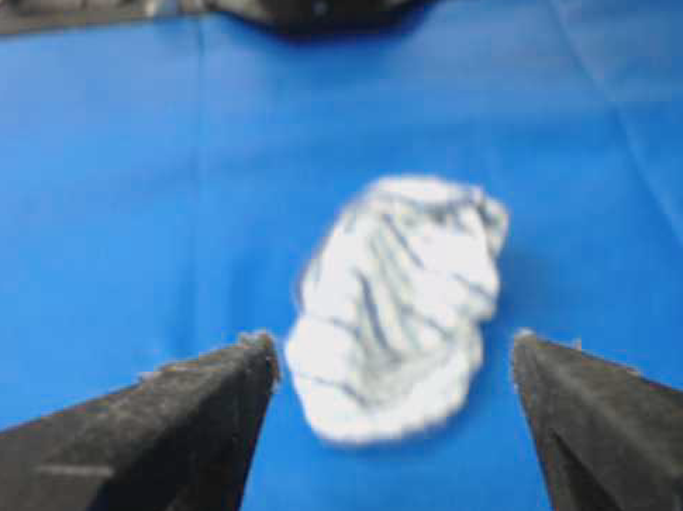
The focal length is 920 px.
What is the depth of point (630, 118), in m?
0.62
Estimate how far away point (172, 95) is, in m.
0.66
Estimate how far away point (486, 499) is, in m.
0.39
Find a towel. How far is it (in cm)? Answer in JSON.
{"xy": [395, 306], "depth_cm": 44.2}
